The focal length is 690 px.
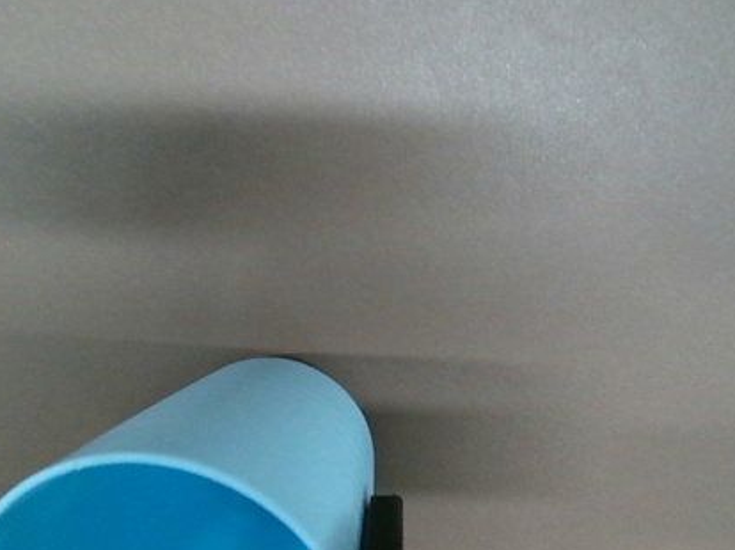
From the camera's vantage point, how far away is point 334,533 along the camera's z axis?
0.429ft

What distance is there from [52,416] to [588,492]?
0.160m

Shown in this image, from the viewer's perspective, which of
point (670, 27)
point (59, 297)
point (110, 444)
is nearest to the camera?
point (110, 444)

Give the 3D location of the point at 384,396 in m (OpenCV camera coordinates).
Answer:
(0.005, 0.035, 0.199)

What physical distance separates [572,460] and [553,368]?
0.030 metres

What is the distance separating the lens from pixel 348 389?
0.653ft

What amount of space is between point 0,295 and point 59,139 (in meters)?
0.048

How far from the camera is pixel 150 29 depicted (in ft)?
0.583

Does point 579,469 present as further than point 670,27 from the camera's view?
Yes

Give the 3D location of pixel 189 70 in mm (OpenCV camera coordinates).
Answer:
(-46, -53, 180)

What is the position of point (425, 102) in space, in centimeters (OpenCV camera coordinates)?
(1.5, -4.5, 17.9)

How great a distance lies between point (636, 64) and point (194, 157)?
11.8cm

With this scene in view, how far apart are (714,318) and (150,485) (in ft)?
0.541

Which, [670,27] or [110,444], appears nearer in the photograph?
[110,444]

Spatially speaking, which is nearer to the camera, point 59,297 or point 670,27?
point 670,27

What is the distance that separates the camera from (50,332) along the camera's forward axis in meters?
0.198

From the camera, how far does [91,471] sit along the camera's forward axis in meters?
0.169

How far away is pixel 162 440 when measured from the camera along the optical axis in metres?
0.132

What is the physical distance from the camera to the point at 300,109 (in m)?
0.181

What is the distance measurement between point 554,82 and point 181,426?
0.123 meters

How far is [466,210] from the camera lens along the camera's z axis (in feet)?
0.608

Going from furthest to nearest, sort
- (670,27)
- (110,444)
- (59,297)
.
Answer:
(59,297) → (670,27) → (110,444)

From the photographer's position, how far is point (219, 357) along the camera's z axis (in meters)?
0.198
